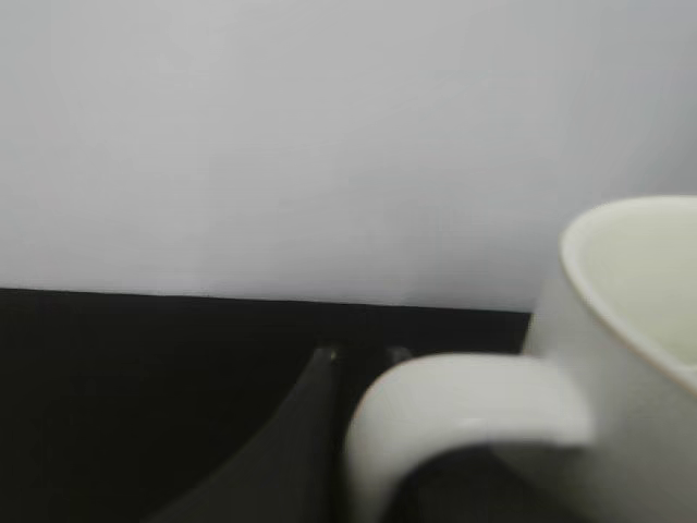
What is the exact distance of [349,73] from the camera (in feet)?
0.784

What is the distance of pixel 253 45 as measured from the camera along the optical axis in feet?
0.767

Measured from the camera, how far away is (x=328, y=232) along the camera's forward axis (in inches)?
10.96

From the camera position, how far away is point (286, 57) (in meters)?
0.236

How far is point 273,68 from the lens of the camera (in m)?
0.238

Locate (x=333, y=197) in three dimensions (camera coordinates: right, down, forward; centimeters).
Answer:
(-0.8, -2.3, 26.8)

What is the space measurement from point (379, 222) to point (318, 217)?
0.032m

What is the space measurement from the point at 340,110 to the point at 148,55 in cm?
8.7

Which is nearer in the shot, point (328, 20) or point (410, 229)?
point (328, 20)

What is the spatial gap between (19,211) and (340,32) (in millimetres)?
178

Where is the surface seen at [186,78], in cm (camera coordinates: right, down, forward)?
(-7.3, -7.4, 24.1)

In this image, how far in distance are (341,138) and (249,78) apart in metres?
0.049

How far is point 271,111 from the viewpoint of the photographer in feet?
0.810

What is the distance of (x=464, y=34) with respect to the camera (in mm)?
232

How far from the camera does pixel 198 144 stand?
0.255 meters
